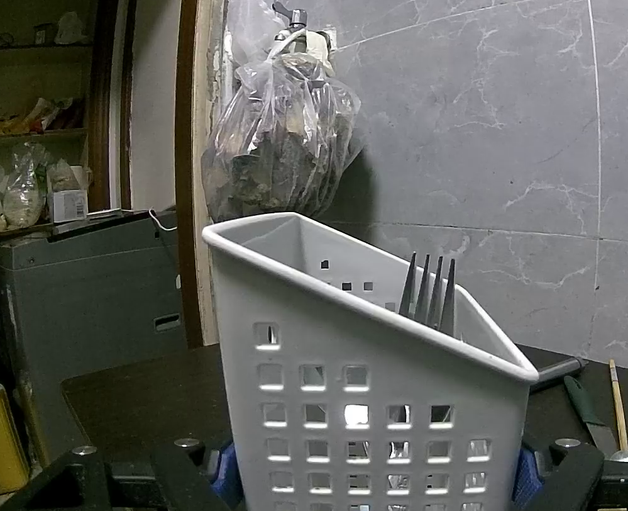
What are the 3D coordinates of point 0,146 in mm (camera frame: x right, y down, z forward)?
(-1291, -474, 1574)

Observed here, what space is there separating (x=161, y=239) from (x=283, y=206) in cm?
68.1

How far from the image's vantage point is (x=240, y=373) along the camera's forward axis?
112mm

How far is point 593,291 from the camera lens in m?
0.463

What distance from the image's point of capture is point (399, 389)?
104 millimetres

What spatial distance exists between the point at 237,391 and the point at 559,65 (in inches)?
20.93

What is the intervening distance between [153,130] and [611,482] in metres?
1.659

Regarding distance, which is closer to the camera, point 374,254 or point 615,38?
point 374,254

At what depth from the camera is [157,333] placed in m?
1.176

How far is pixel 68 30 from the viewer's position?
65.16 inches

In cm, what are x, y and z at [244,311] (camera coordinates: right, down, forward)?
(-1.6, 1.3, 10.9)

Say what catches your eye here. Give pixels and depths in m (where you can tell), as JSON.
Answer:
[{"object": "grey marble wall", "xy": [624, 95], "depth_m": 0.409}, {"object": "fork", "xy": [429, 294]}, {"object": "plastic bag", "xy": [279, 140], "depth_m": 0.580}, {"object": "grey perforated utensil caddy", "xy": [366, 378], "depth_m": 0.106}]

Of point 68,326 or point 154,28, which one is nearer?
point 68,326

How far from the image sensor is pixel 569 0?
0.440 m

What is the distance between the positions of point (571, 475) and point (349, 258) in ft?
0.446

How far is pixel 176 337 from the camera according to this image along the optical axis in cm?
121.3

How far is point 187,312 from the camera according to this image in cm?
97.7

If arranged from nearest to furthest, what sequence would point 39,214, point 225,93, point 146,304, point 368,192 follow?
point 368,192, point 225,93, point 146,304, point 39,214
